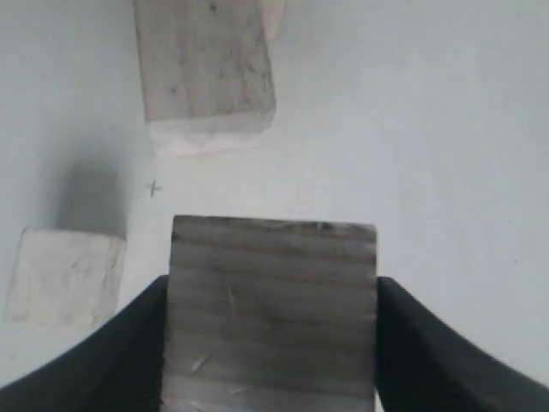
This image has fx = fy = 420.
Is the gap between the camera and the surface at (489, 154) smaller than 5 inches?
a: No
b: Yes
a: No
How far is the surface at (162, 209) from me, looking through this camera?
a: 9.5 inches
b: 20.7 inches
a: 9.5 inches
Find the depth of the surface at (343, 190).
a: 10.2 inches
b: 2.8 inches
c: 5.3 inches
a: 10.2 inches
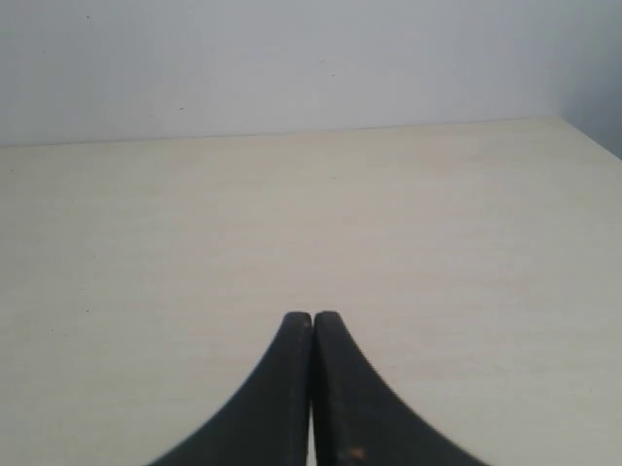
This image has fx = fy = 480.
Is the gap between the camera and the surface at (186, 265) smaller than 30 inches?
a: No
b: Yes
b: Yes
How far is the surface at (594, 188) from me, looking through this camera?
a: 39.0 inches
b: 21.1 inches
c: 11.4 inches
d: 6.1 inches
b: 21.1 inches
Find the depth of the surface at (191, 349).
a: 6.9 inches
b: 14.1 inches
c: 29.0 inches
b: 14.1 inches
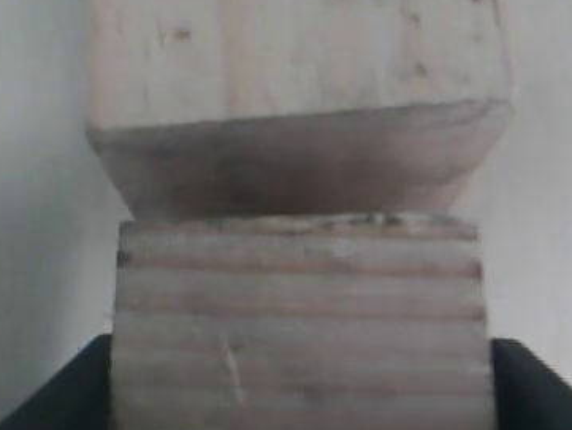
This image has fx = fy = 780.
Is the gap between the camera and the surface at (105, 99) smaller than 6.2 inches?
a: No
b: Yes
b: Yes
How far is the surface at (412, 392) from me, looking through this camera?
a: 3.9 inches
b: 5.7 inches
a: 3.9 inches
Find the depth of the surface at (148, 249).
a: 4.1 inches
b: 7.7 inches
a: 4.1 inches
